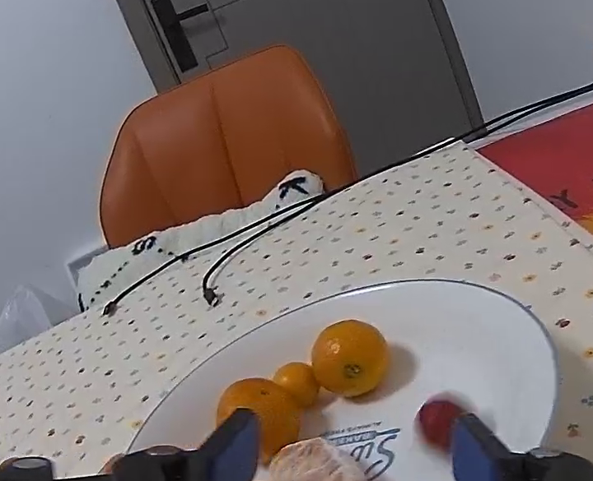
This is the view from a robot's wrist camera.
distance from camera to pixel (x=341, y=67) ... 1778 mm.
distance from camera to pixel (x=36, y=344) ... 623 mm.
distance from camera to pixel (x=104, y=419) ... 411 mm.
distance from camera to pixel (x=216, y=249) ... 645 mm.
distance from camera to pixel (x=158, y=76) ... 1722 mm.
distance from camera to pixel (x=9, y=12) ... 1613 mm.
